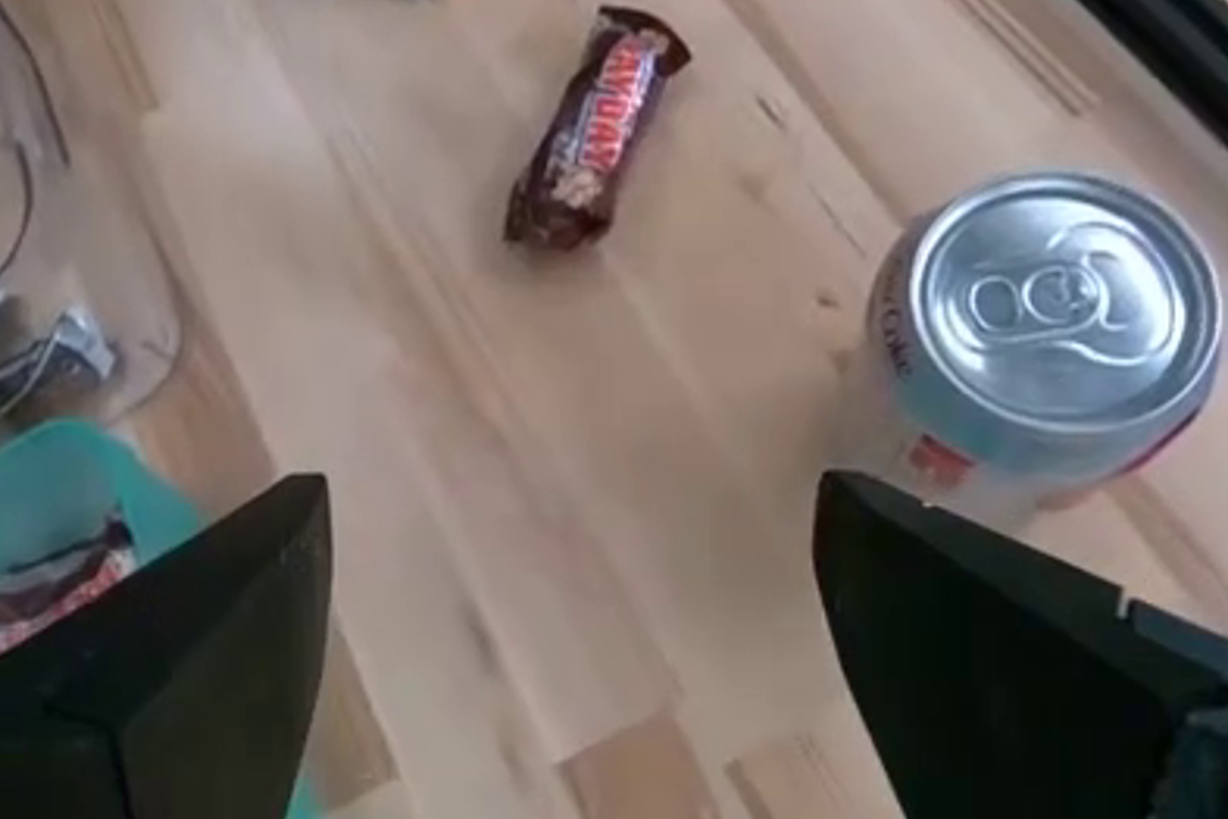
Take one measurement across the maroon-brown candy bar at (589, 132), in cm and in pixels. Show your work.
True size ≈ 2.9 cm
Edge pixels: (555, 116), (629, 151)
Apparent size = √((629 - 555)² + (151 - 116)²) = 82 px
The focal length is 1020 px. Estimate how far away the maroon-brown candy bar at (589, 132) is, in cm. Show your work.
Depth = focal length · true size / apparent size = 1020 · 2.9 / 82 = 36.1 cm
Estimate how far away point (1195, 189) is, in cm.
31.3
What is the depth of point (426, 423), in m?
0.345
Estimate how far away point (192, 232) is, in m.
0.394
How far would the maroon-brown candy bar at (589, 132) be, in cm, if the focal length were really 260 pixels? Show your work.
Depth = focal length · true size / apparent size = 260 · 2.9 / 82 = 9.2 cm
